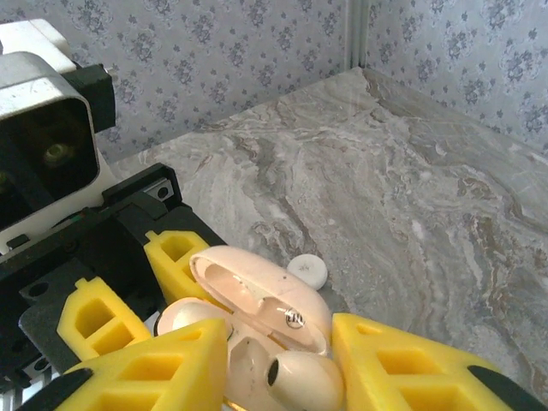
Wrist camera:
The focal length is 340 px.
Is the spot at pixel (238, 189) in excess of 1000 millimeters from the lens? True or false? false
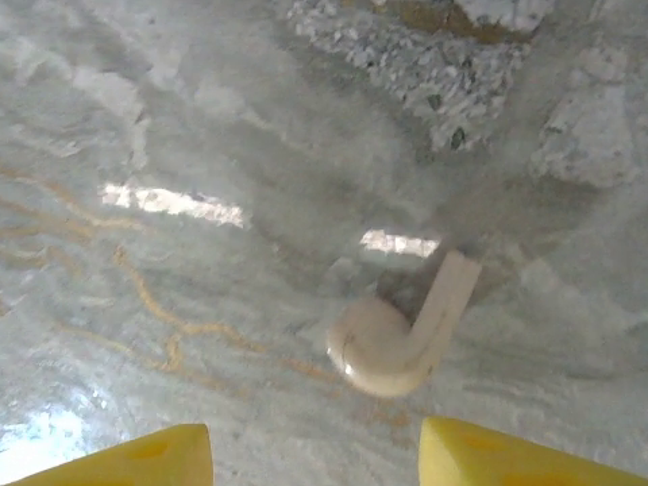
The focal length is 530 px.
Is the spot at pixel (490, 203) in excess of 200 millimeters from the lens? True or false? false
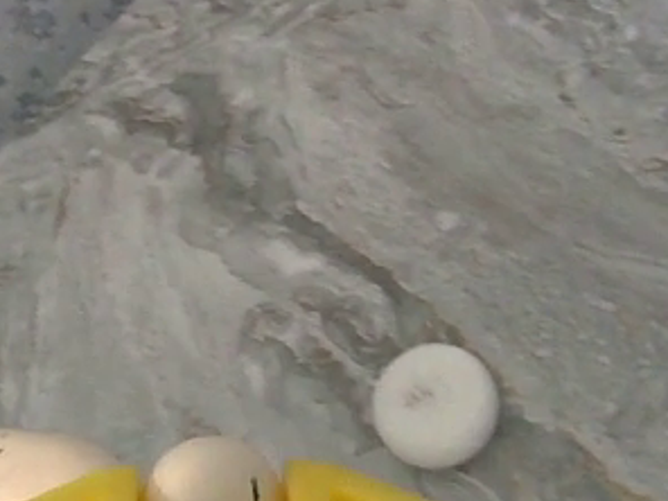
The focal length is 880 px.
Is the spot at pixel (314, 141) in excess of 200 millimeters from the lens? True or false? true
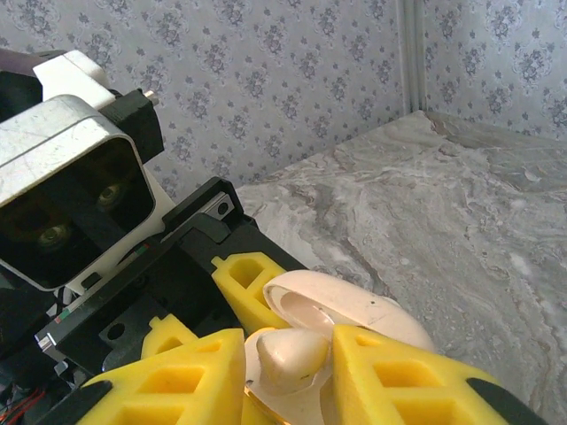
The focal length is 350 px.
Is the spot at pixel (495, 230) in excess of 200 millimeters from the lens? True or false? true
